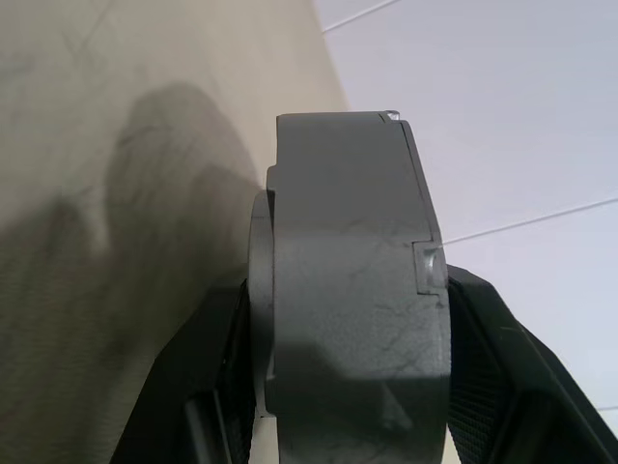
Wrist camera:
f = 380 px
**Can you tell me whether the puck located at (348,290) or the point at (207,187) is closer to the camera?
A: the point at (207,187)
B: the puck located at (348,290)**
B: the puck located at (348,290)

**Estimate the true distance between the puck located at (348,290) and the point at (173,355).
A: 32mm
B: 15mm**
A: 32mm

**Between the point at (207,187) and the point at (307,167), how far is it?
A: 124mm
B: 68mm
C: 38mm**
B: 68mm

